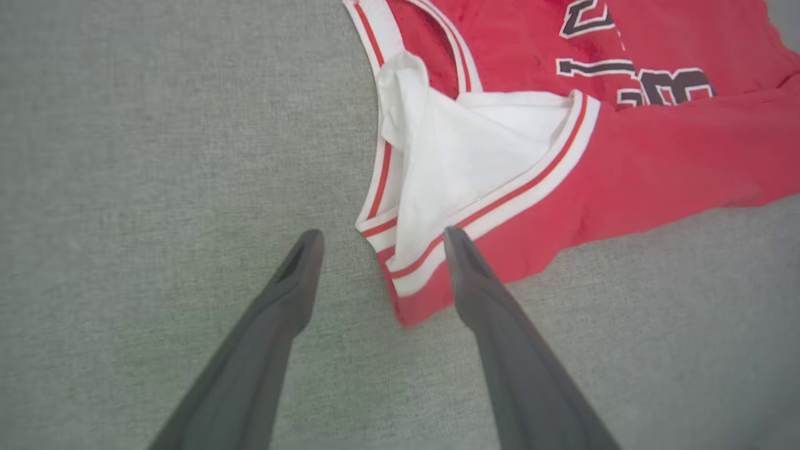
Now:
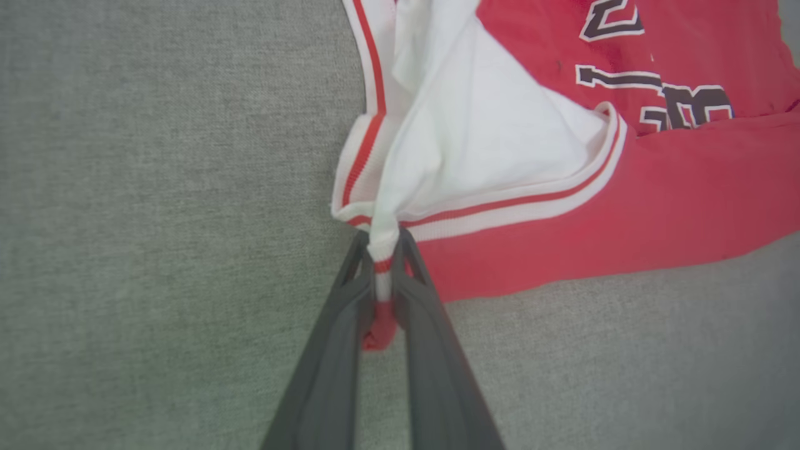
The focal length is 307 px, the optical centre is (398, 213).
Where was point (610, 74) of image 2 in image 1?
[587, 64]
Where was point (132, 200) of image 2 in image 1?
[206, 177]
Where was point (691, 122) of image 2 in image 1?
[671, 102]
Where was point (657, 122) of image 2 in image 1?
[633, 102]
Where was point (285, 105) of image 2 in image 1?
[316, 104]
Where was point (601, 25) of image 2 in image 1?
[577, 23]
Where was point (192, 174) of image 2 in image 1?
[249, 157]
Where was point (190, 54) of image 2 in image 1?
[244, 68]
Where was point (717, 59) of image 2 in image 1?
[696, 43]
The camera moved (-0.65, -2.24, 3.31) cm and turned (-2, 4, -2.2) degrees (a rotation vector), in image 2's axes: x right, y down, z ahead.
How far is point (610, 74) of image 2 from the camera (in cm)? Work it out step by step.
Match in image 1: (587, 64)
Lens distortion: small
Corrected for the turn = (587, 64) rotated by (2, -4, 2.2) degrees = (567, 64)
Shift in x = 567 - 610 = -43 px
Pixels from centre = 567 - 398 = 169 px
Depth = (focal length · move right - pixels from centre · move ahead) / shift = (307 · (-0.65) - 169 · 3.31) / (-43) = (-199.55 - 559.39) / (-43) = -758.94 / (-43) = 17.6 cm
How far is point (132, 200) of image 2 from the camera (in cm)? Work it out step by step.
Match in image 1: (206, 177)
Lens distortion: small
Corrected for the turn = (206, 177) rotated by (2, -4, 2.2) degrees = (175, 156)
Shift in y = 156 - 200 = -44 px
Pixels from centre = 156 - 213 = -57 px
Depth = (focal length · move down - pixels from centre · move ahead) / shift = (307 · (-2.24) - (-57) · 3.31) / (-44) = (-687.68 - (-188.67)) / (-44) = -499.01 / (-44) = 11.3 cm
